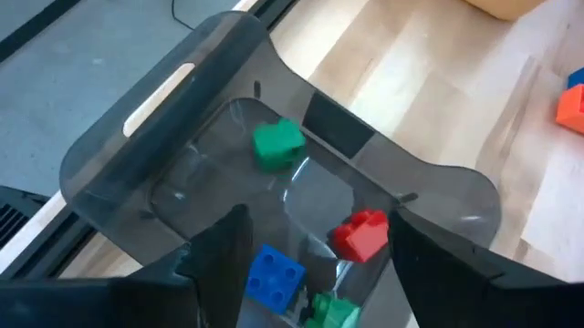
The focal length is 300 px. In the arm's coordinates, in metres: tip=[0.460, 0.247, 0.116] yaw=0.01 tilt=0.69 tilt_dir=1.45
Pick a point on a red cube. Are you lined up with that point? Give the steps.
Red cube: pixel (359, 236)
Going straight down, the gripper lands at: (293, 243)
Gap right in the image ~ 0.039 m
Gap up in the image ~ 0.002 m
Image right, in the arm's axes = (cos(yaw), sin(yaw)) = (cos(0.01), sin(0.01)) = (1.000, 0.010)
Image up, in the arm's axes = (-sin(yaw), cos(yaw)) = (-0.010, 1.000)
Move = gap right * image right + gap up * image up = 0.039 * (1.000, 0.010) + 0.002 * (-0.010, 1.000) = (0.039, 0.002) m
Goal = tip + move = (0.460, 0.247) + (0.039, 0.002) = (0.499, 0.249) m
Distance to move = sqrt(0.039**2 + 0.002**2) = 0.039 m
Lined up (within 0.02 m)? 0.039 >= 0.02, so no
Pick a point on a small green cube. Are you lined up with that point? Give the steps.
Small green cube: pixel (278, 138)
Going straight down, the gripper lands at: (293, 243)
Gap right in the image ~ -0.013 m
Gap up in the image ~ 0.065 m
Image right, in the arm's axes = (cos(yaw), sin(yaw)) = (cos(0.01), sin(0.01)) = (1.000, 0.010)
Image up, in the arm's axes = (-sin(yaw), cos(yaw)) = (-0.010, 1.000)
Move = gap right * image right + gap up * image up = -0.013 * (1.000, 0.010) + 0.065 * (-0.010, 1.000) = (-0.014, 0.065) m
Goal = tip + move = (0.460, 0.247) + (-0.014, 0.065) = (0.446, 0.312) m
Distance to move = sqrt((-0.014)**2 + 0.065**2) = 0.066 m
Lined up (within 0.02 m)? 0.066 >= 0.02, so no
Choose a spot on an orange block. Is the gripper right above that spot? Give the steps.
Orange block: pixel (570, 105)
Going straight down, the gripper lands at: (293, 243)
Gap right in the image ~ 0.248 m
Gap up in the image ~ 0.119 m
Image right, in the arm's axes = (cos(yaw), sin(yaw)) = (cos(0.01), sin(0.01)) = (1.000, 0.010)
Image up, in the arm's axes = (-sin(yaw), cos(yaw)) = (-0.010, 1.000)
Move = gap right * image right + gap up * image up = 0.248 * (1.000, 0.010) + 0.119 * (-0.010, 1.000) = (0.247, 0.121) m
Goal = tip + move = (0.460, 0.247) + (0.247, 0.121) = (0.707, 0.368) m
Distance to move = sqrt(0.247**2 + 0.121**2) = 0.275 m
Lined up (within 0.02 m)? 0.275 >= 0.02, so no
